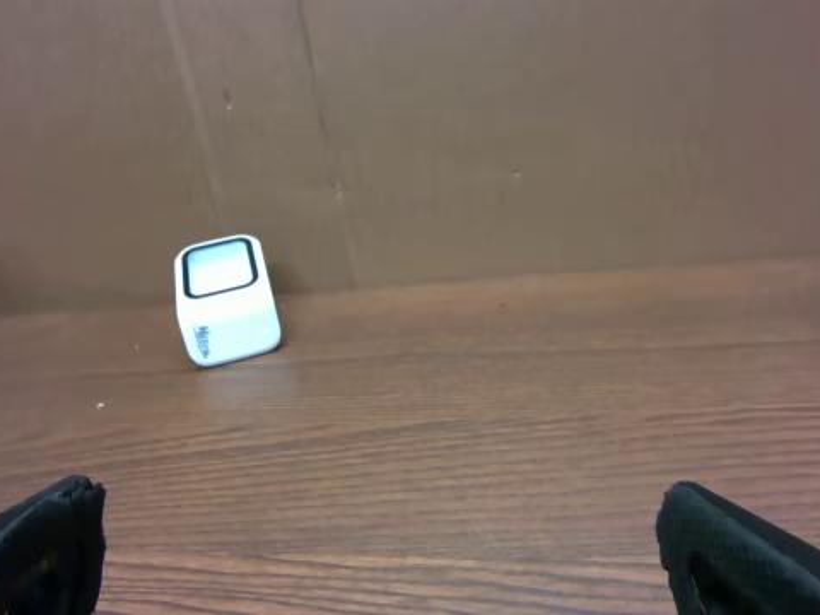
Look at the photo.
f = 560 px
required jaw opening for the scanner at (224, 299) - 3.5 inches.
